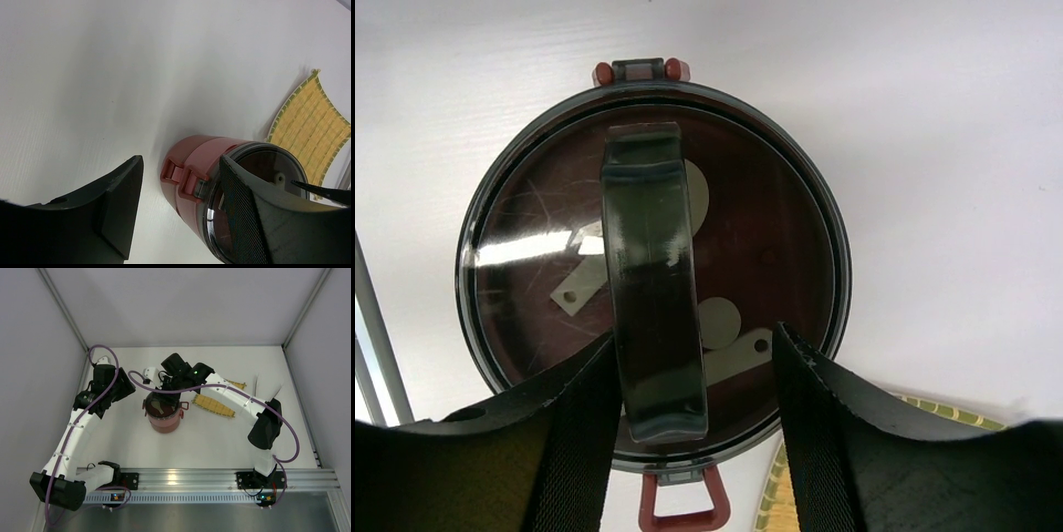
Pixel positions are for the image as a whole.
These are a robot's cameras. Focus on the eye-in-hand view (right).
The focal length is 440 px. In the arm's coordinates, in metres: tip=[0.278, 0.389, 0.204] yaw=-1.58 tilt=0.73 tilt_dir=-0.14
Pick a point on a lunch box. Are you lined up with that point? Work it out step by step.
Lunch box: at (781, 238)
Where the gripper would land, going straight down: (698, 328)
Offset right in the picture ≈ 0.034 m
Offset up in the picture ≈ 0.029 m
Picture right, in the arm's axes = (cos(yaw), sin(yaw)) = (cos(-1.58), sin(-1.58)) = (-0.009, -1.000)
Picture up, in the arm's axes = (-sin(yaw), cos(yaw)) = (1.000, -0.009)
Move = offset right × picture right + offset up × picture up = 0.034 × (-0.009, -1.000) + 0.029 × (1.000, -0.009) = (0.029, -0.034) m
Target = tip + move = (0.278, 0.389) + (0.029, -0.034) = (0.307, 0.355) m
Distance to move = √(0.029² + (-0.034)²) = 0.045 m
Lined up (within 0.02 m)? 0.045 ≥ 0.02, so no
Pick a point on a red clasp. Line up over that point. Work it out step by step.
Red clasp: at (632, 72)
Where the gripper would land, going straight down: (698, 328)
Offset right in the picture ≈ -0.022 m
Offset up in the picture ≈ 0.087 m
Picture right, in the arm's axes = (cos(yaw), sin(yaw)) = (cos(-1.58), sin(-1.58)) = (-0.009, -1.000)
Picture up, in the arm's axes = (-sin(yaw), cos(yaw)) = (1.000, -0.009)
Move = offset right × picture right + offset up × picture up = -0.022 × (-0.009, -1.000) + 0.087 × (1.000, -0.009) = (0.087, 0.021) m
Target = tip + move = (0.278, 0.389) + (0.087, 0.021) = (0.365, 0.410) m
Distance to move = √(0.087² + 0.021²) = 0.089 m
Already lined up (within 0.02 m)? 0.089 ≥ 0.02, so no
